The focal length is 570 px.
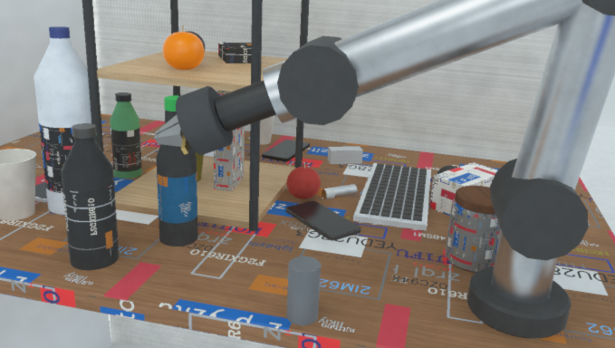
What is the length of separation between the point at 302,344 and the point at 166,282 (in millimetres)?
220

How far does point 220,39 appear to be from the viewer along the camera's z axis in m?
1.515

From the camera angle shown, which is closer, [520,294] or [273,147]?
[520,294]

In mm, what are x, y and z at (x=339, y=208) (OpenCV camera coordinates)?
(60, 65, 1068)

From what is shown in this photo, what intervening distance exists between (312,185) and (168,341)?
1.083 metres

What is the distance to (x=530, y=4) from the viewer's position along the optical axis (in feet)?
2.001

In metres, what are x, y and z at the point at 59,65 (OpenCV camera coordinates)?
(-0.396, -0.173, 0.920)

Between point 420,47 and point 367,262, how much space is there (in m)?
0.363

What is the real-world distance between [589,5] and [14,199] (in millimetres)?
888

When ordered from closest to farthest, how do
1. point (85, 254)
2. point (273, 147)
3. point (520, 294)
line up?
1. point (520, 294)
2. point (85, 254)
3. point (273, 147)

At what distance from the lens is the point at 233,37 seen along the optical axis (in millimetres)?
1504

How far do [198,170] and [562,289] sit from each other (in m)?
0.687

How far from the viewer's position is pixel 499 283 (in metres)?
0.736

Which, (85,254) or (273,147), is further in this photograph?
(273,147)

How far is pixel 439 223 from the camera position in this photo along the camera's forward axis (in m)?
1.025

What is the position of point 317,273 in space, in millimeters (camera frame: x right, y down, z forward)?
(13, 122, 701)

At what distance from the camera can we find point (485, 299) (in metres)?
0.729

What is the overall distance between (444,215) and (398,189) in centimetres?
11.0

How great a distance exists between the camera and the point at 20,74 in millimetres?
1355

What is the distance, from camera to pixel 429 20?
0.651m

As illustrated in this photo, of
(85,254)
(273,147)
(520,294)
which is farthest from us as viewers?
(273,147)

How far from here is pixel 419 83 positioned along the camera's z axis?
142.0 centimetres
